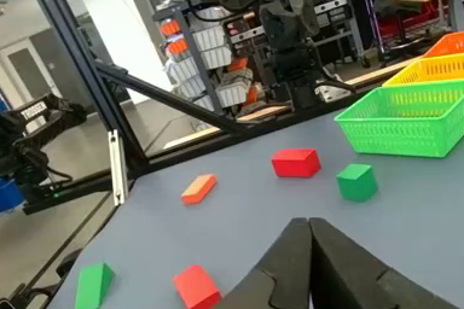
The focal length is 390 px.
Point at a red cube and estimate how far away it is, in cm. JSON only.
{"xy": [295, 162], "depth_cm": 49.9}
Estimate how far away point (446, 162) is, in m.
0.41
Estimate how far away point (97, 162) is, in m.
3.48
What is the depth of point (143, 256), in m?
0.46
